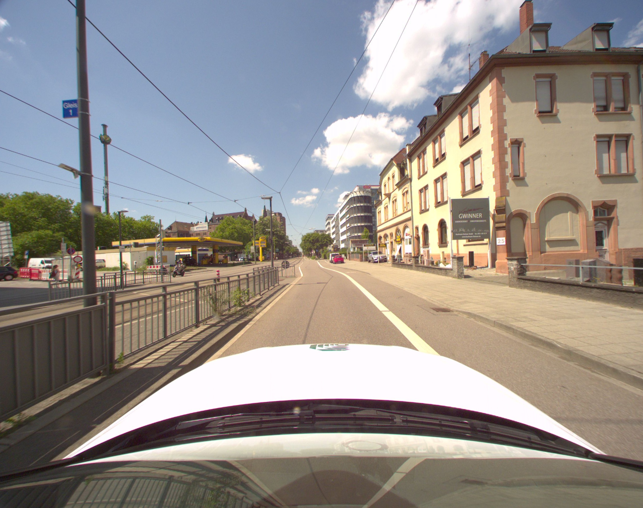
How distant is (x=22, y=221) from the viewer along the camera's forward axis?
177 feet

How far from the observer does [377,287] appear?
1066 centimetres

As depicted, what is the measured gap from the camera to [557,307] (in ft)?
17.8

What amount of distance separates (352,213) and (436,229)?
193 feet

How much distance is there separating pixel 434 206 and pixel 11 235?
4652 centimetres

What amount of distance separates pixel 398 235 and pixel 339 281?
748 inches

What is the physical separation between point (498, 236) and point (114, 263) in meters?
50.0

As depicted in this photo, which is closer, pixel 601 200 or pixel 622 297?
pixel 622 297

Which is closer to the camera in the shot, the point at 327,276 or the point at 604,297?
the point at 604,297

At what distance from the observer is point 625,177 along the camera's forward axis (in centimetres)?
1307

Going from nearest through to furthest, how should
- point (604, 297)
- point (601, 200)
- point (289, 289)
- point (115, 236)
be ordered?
point (604, 297) → point (289, 289) → point (601, 200) → point (115, 236)

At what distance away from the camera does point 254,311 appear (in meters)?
6.32

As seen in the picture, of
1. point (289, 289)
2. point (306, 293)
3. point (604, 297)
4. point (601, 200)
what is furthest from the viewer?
point (601, 200)

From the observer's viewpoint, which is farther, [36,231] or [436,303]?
[36,231]

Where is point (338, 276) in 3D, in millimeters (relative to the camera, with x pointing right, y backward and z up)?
(853, -16685, -1669)

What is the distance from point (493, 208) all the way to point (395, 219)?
17446 mm

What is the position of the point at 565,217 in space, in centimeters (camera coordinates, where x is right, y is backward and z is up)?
(1307, -1314, 188)

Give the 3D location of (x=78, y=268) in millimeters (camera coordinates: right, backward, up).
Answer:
(-20898, -20297, -1352)

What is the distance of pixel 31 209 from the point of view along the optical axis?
59980 mm

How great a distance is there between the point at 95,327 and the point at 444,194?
20.9m

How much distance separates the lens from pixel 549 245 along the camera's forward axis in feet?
43.0

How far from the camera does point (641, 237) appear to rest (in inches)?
513

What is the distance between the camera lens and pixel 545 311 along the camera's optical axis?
5.24 meters
